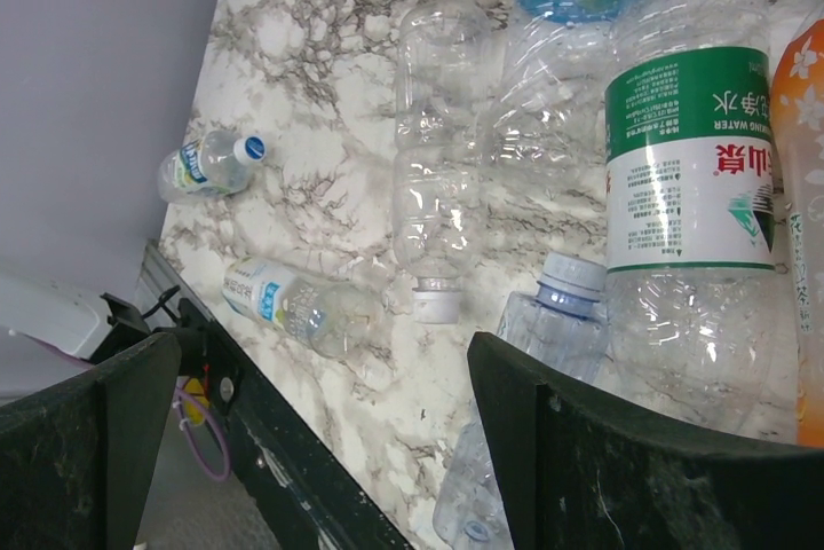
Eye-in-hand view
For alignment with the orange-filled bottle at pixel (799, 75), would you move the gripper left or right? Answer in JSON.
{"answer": "right"}
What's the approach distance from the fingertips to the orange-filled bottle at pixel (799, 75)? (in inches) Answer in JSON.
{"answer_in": 4}
